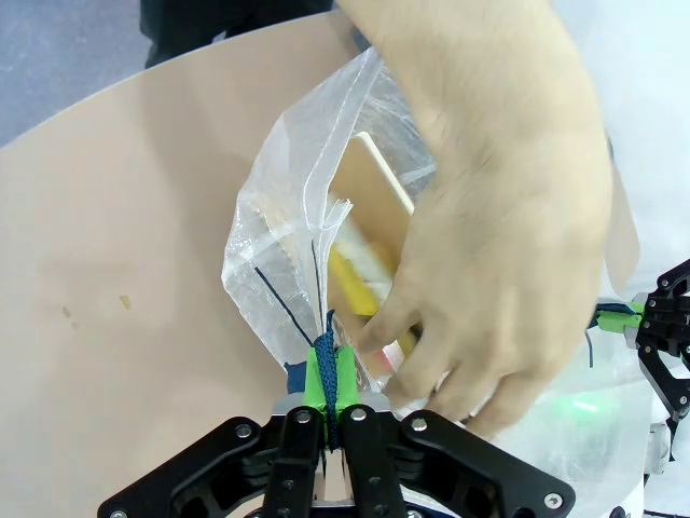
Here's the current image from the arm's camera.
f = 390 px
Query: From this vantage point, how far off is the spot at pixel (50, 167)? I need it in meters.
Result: around 0.276 m
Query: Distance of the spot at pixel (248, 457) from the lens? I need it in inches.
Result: around 3.6 in
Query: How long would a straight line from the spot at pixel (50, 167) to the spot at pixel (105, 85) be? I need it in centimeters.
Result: around 105.4 cm
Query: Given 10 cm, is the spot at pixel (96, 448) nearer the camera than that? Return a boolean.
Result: false
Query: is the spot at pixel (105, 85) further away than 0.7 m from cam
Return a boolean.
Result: true
